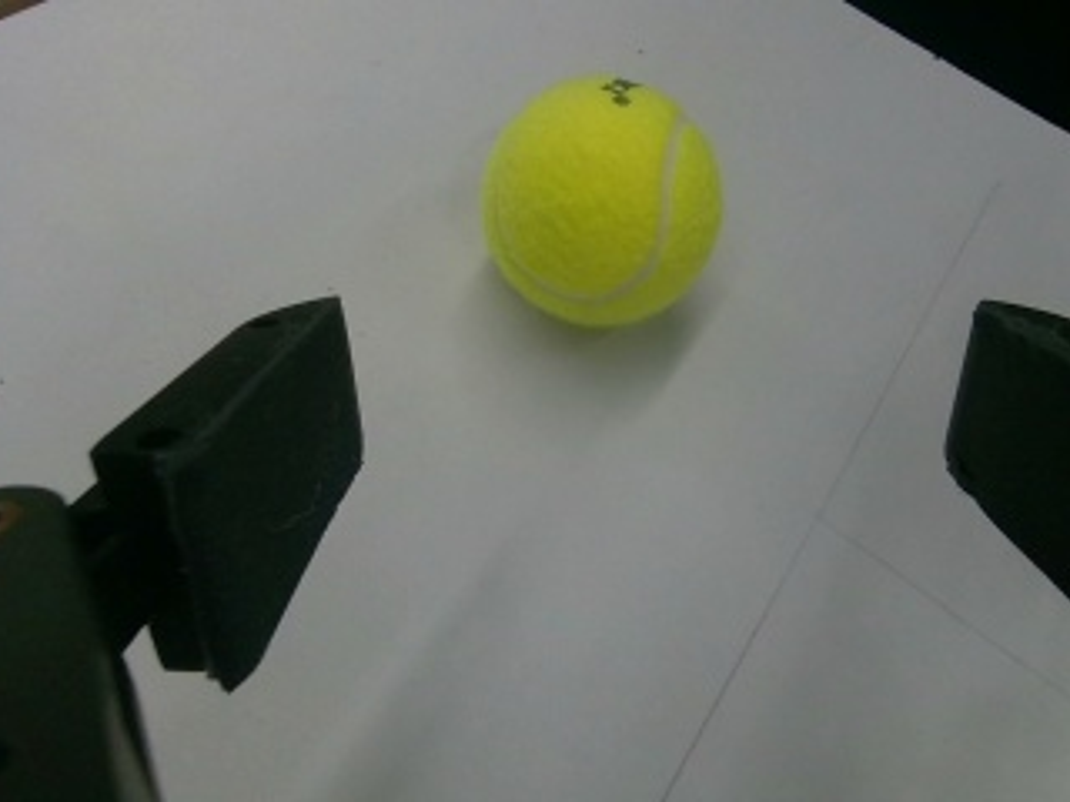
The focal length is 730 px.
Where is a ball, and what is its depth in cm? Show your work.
Pixel: (603, 202)
Opposite edges: (515, 116), (688, 288)
Apparent span = √((688 - 515)² + (288 - 116)²) = 244 px
Actual span ≈ 6.3 cm
Depth = focal length × actual span / apparent span = 730 × 6.3 / 244 = 18.8 cm
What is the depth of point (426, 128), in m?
0.251
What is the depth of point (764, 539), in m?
0.202
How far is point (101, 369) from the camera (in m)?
0.185
